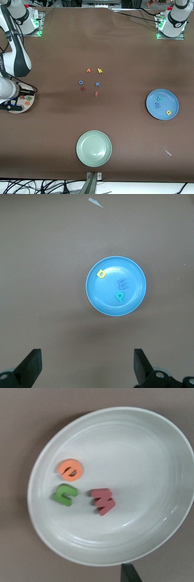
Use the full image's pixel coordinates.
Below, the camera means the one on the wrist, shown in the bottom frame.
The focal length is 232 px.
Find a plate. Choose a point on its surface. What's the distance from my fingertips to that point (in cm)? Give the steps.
Where the fingertips would meet: at (54, 568), depth ~ 16.4 cm
Plate: at (176, 520), depth ~ 29.2 cm
Forward = object depth - fingertip depth = 29.2 - 16.4 = 12.8 cm
Right of the fingertips ~ 14.6 cm
Down from the fingertips ~ -1.4 cm
Total distance = sqrt(forward**2 + right**2 + down**2) = sqrt(12.8**2 + 14.6**2 + (-1.4)**2) = 19.5 cm
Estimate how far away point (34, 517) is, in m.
0.263
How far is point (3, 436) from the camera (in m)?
0.249
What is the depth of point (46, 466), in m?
0.254
